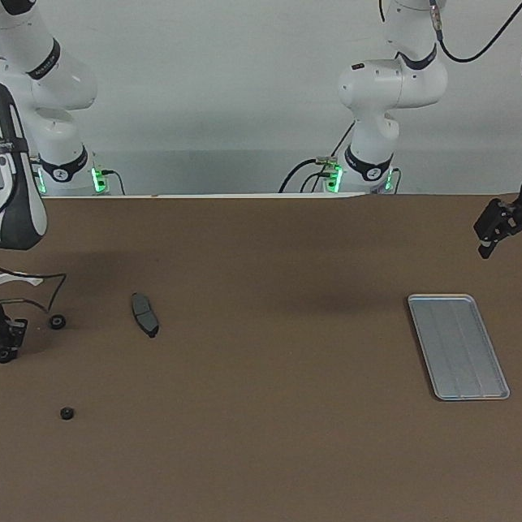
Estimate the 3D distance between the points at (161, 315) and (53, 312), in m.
0.223
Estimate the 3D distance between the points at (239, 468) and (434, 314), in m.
0.522
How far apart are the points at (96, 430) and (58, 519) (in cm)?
15.2
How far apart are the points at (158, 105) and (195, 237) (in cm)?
79.7
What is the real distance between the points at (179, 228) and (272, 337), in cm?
36.0
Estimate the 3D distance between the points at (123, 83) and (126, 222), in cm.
72.5
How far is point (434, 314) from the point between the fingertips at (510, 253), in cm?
29.2
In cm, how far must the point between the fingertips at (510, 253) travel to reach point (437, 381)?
29.5
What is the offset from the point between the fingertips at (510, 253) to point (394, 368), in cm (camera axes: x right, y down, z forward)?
-10.7, 20.9, 20.3
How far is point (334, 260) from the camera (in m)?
1.134
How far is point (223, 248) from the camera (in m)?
1.148
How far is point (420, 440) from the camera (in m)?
0.890
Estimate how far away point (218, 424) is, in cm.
89.9
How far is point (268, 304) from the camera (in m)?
1.059
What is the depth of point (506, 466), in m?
0.867
